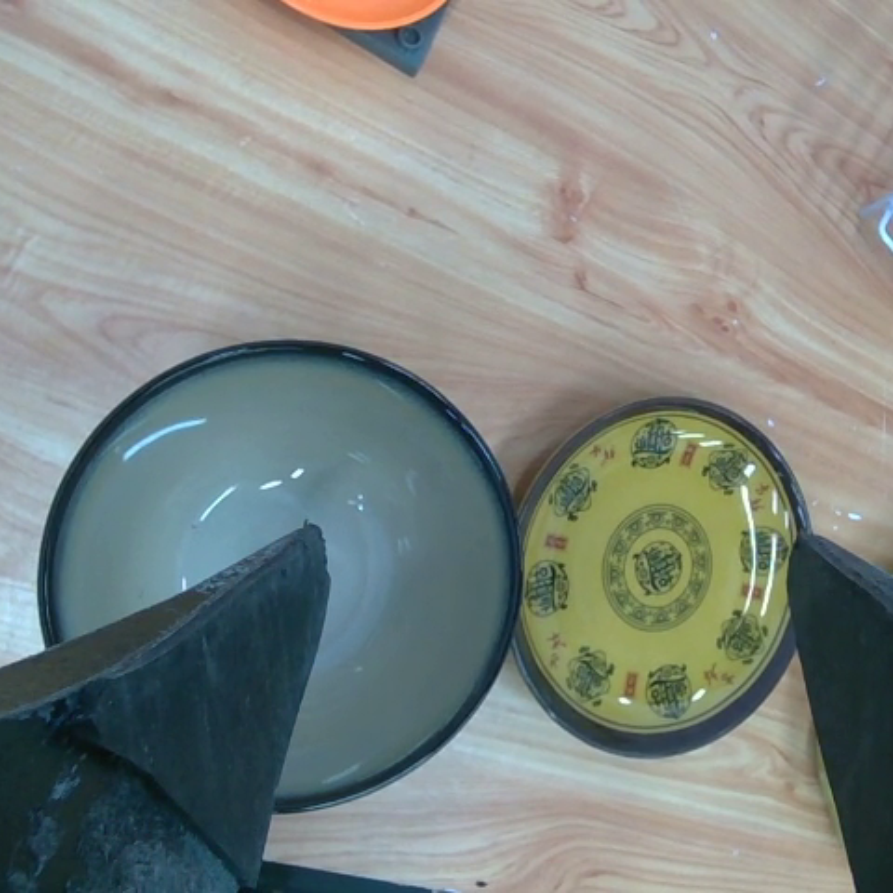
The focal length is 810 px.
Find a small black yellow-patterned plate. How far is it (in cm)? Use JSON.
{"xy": [663, 516], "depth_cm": 34.9}
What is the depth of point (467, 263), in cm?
32.6
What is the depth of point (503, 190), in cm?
33.2
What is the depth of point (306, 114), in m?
0.30
